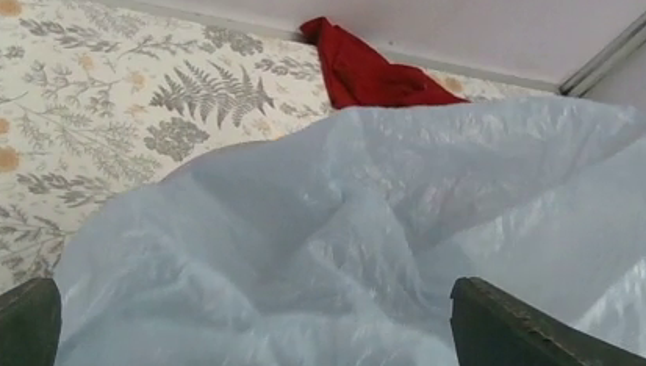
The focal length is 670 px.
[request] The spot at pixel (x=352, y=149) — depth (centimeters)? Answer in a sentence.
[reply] From the viewpoint of this photo, the spot at pixel (x=352, y=149) is 33.2 cm away.
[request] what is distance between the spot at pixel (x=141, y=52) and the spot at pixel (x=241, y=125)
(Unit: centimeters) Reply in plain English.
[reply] Straight-line distance, the spot at pixel (x=141, y=52) to the spot at pixel (x=241, y=125): 14.3 cm.
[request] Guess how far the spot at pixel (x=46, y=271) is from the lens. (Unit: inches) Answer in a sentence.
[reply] The depth of the spot at pixel (x=46, y=271) is 22.7 in.
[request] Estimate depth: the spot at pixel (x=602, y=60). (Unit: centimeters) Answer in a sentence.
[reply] The distance from the camera to the spot at pixel (x=602, y=60) is 110.4 cm.
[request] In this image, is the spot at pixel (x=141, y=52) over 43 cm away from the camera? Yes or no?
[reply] yes
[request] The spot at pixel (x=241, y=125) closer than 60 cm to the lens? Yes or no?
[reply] no
